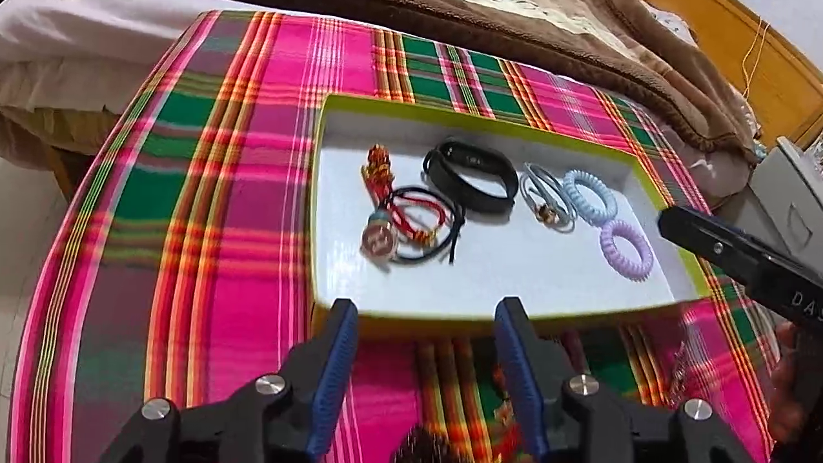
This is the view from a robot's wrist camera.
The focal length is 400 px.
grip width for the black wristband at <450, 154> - 69 mm.
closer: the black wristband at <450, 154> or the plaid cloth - The plaid cloth.
